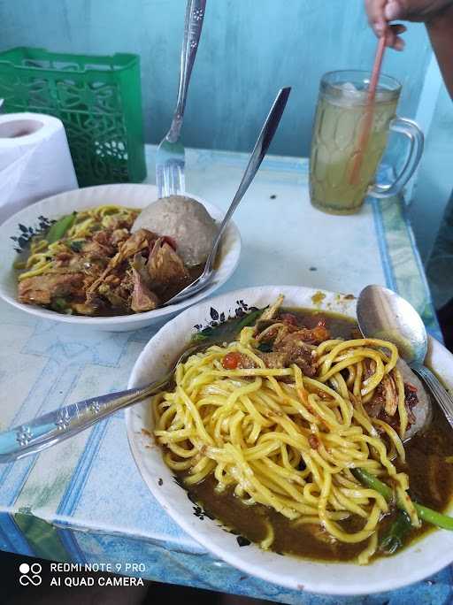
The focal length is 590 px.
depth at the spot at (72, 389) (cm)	39.2
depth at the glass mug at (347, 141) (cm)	53.2
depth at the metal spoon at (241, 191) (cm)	44.1
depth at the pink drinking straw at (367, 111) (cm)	51.1
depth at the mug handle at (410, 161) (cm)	54.2
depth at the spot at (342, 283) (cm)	48.3
